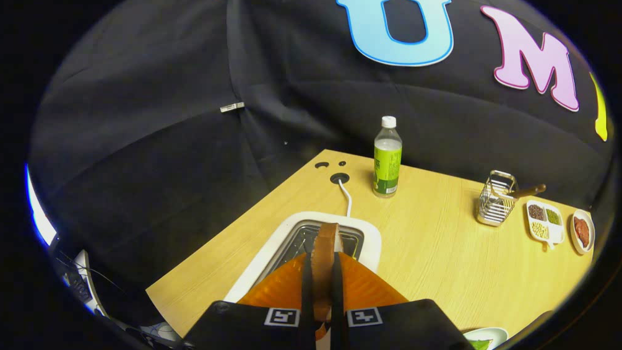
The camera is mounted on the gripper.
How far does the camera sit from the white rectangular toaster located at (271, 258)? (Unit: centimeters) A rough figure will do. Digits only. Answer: 19
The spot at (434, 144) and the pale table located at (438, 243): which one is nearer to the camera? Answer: pale table located at (438, 243)
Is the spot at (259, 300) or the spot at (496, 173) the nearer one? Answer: spot at (259, 300)
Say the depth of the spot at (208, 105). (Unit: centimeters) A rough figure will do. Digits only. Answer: 66
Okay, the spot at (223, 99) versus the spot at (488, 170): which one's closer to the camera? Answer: spot at (488, 170)
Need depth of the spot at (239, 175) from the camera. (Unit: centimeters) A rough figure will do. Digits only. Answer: 84
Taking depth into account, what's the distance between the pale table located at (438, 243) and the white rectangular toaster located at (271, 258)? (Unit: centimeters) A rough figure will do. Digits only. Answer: 33
